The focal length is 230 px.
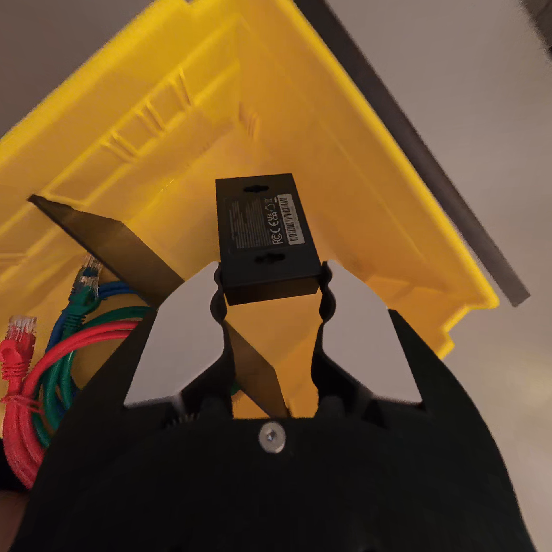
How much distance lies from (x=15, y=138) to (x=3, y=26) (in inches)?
7.08

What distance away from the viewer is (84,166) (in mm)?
122

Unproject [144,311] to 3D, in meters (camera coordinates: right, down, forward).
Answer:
(-0.100, 0.027, 0.177)

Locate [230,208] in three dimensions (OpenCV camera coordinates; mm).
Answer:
(-27, -41, 139)

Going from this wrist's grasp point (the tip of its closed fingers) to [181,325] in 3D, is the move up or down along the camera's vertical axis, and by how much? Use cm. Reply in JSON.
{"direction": "down", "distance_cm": 2.5}

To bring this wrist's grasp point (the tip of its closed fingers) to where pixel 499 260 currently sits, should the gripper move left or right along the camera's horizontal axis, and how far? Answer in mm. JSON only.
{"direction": "right", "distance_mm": 241}

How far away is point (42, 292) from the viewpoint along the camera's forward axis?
18.3cm

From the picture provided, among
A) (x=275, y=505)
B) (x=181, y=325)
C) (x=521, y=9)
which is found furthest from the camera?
(x=521, y=9)

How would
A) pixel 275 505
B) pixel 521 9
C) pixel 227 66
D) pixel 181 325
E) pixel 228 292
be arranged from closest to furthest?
pixel 275 505 → pixel 181 325 → pixel 228 292 → pixel 227 66 → pixel 521 9

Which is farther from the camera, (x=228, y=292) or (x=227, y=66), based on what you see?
(x=227, y=66)

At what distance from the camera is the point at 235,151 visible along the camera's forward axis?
0.650 feet

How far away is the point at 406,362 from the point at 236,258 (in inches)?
3.45

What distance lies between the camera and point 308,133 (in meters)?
0.15

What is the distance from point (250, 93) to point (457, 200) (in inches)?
8.66

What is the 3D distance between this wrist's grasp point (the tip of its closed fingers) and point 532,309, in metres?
0.32

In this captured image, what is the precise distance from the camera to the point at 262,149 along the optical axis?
20.1 centimetres

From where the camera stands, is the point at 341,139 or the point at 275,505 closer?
the point at 275,505

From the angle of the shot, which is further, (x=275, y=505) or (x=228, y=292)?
(x=228, y=292)

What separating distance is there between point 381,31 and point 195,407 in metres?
0.31

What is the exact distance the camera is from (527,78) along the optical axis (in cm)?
22.9

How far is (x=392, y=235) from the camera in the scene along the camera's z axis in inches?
6.19

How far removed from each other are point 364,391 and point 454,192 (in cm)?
25.7

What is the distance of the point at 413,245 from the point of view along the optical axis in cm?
14.8

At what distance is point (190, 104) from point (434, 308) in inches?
7.90

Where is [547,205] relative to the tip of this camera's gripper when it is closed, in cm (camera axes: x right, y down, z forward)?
(29.3, -6.8, 10.4)

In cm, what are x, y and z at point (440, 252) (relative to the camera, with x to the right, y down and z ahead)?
(9.5, -1.3, 13.4)

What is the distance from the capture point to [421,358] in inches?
2.84
